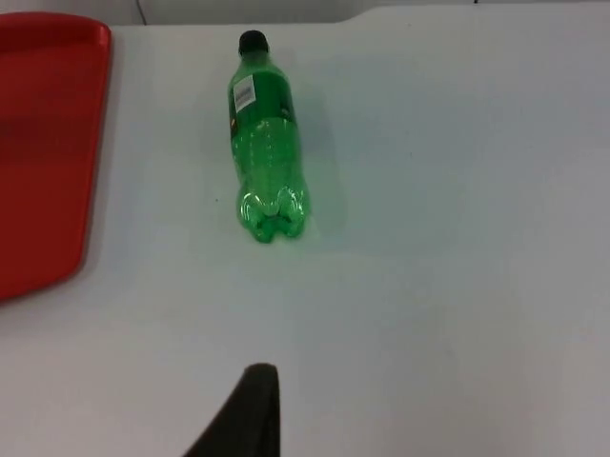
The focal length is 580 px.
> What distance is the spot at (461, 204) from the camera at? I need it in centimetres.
Approx. 51.1 centimetres.
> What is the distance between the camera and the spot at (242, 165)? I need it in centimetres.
Approx. 50.4 centimetres.
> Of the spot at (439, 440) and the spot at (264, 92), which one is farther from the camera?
The spot at (264, 92).
